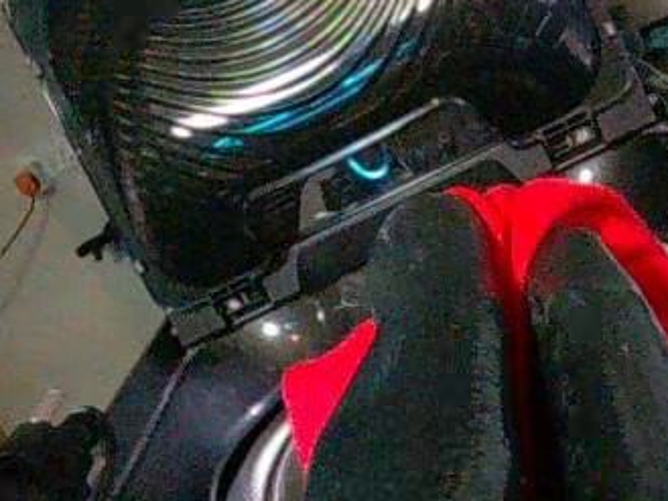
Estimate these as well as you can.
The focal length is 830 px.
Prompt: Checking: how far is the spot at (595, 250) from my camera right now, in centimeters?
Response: About 8.2 centimeters.

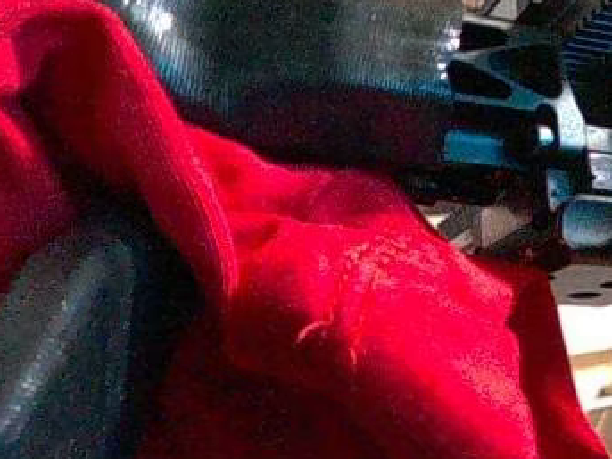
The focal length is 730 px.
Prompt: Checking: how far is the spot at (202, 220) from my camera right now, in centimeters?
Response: About 8.0 centimeters.

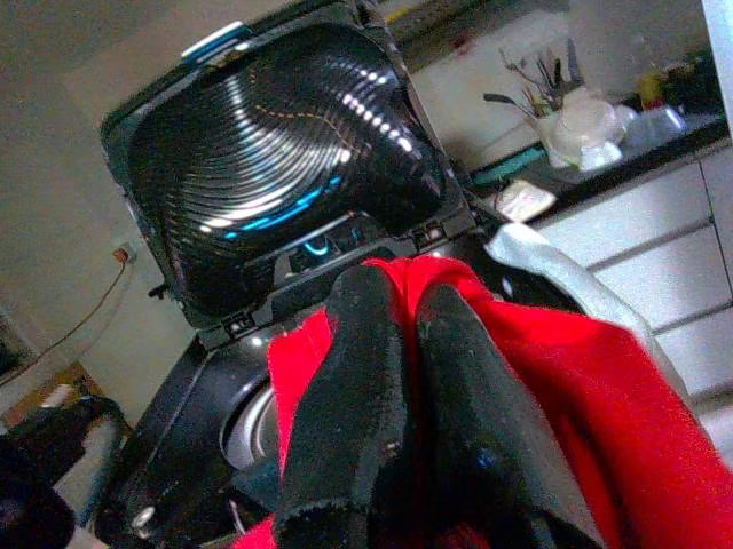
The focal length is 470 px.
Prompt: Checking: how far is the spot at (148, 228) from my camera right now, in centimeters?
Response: About 74.0 centimeters.

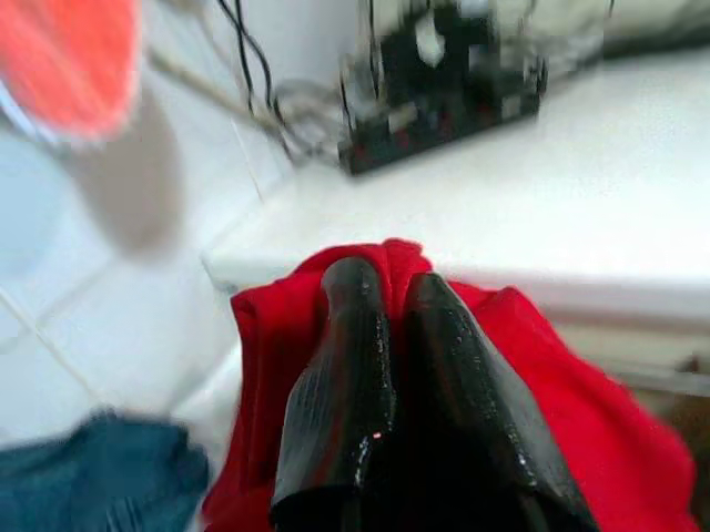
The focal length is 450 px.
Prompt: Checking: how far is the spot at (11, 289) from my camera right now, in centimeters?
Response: About 30.9 centimeters.

